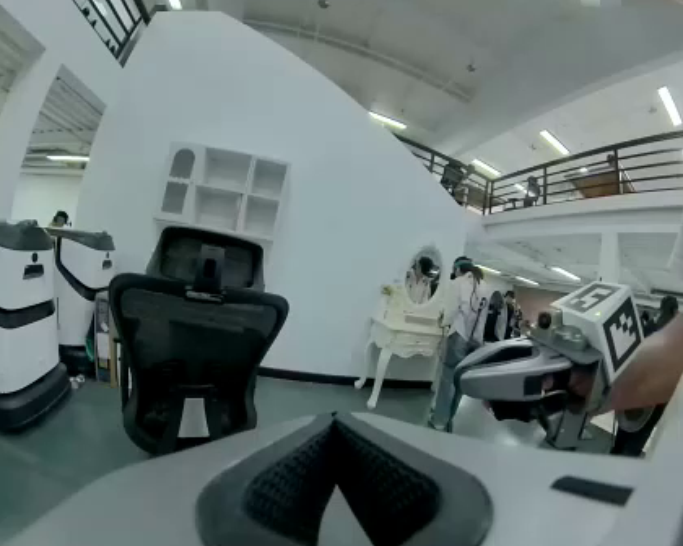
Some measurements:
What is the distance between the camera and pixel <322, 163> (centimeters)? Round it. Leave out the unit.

214

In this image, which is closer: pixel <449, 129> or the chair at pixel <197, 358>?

chair at pixel <197, 358>

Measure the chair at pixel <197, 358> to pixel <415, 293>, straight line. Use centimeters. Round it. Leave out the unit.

222

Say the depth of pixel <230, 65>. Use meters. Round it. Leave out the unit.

1.82

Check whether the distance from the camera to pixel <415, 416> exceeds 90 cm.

Yes.

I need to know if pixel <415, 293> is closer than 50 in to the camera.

No.

